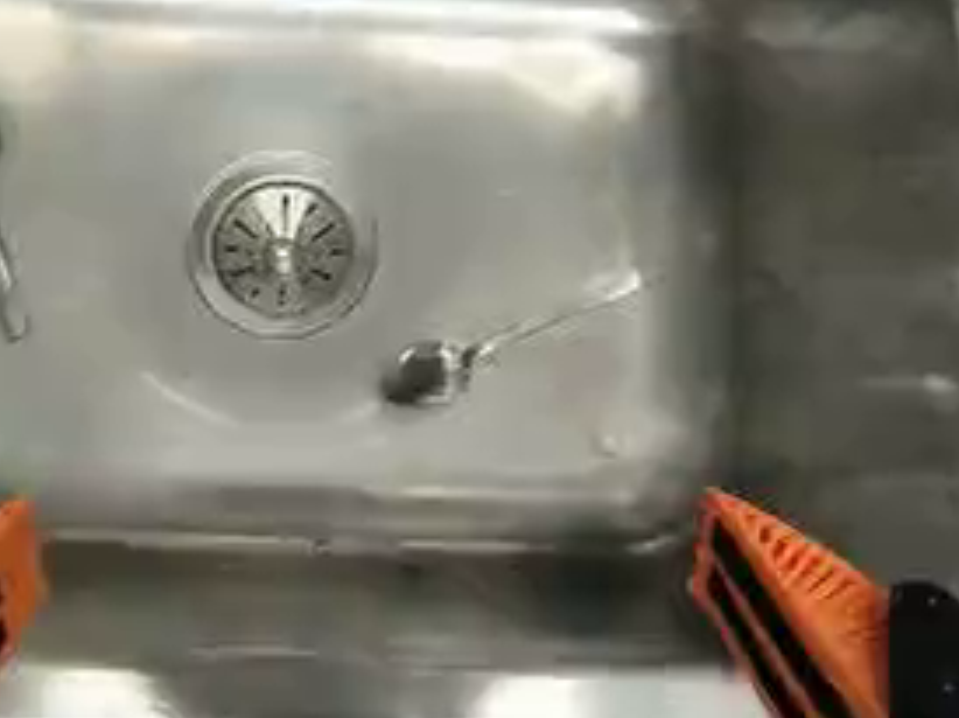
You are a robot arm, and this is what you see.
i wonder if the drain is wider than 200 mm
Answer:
no
